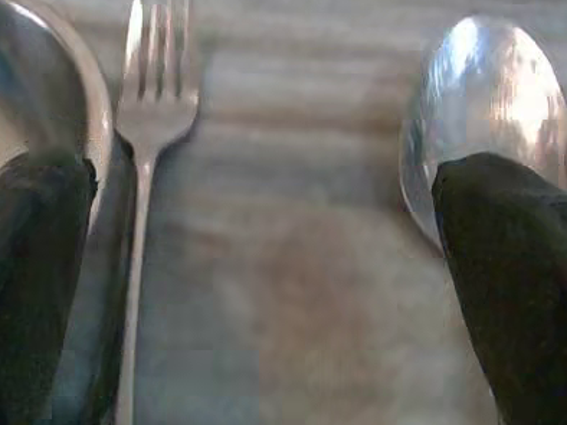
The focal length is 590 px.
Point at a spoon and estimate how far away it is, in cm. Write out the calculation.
Position in the image: (487, 121)
Opposite edges: (400, 153), (559, 90)
Size in pixels = √((559 − 400)² + (153 − 90)²) = 171 px
Actual size ≈ 4.1 cm
Distance = focal length × actual size ÷ size in pixels = 590 × 4.1 ÷ 171 = 14.1 cm
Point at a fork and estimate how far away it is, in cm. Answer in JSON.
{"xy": [146, 173], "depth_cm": 14.8}
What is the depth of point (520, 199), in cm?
7.8
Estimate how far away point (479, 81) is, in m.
0.134
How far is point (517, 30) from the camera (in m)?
0.151
